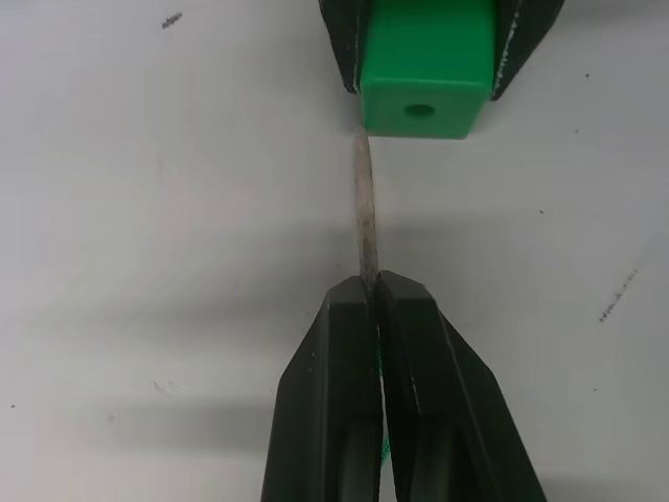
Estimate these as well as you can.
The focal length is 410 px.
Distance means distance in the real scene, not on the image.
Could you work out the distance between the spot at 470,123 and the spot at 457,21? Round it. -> About 1 in.
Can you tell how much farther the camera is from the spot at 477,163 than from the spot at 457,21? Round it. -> About 1 in.
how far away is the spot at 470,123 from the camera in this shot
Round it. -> About 4 in.
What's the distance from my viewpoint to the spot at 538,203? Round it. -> About 4 in.
